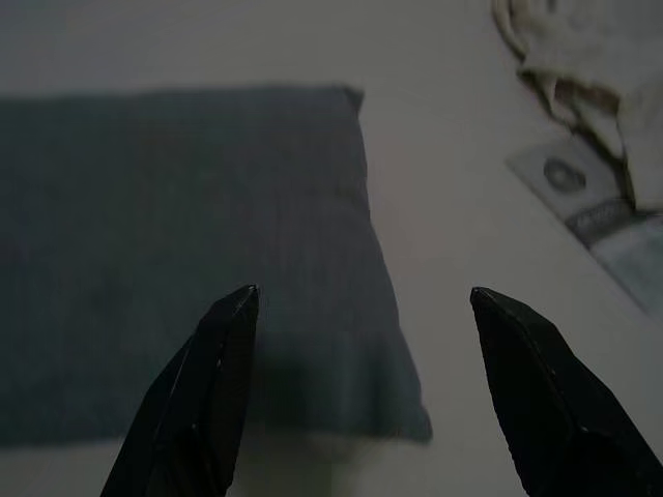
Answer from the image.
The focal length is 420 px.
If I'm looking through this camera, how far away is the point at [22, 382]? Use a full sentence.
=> Judging by eye, the point at [22, 382] is 19.8 cm from the camera.
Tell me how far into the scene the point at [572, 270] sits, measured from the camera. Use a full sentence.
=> The camera is separated from the point at [572, 270] by 36.4 cm.
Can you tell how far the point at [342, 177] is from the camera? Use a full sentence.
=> From where the picture was taken, the point at [342, 177] is about 27.8 cm away.
